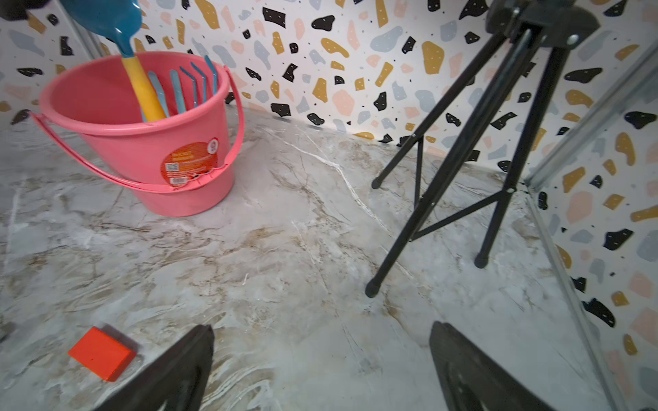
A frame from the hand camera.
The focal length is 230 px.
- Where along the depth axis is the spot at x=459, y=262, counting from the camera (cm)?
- about 38.6 cm
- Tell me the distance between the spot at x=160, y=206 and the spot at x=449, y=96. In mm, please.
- about 433 mm
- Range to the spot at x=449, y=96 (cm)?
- about 27.7 cm
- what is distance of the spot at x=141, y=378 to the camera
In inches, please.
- about 2.6 in
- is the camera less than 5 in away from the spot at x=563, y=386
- no
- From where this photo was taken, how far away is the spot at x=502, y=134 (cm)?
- about 51.9 cm
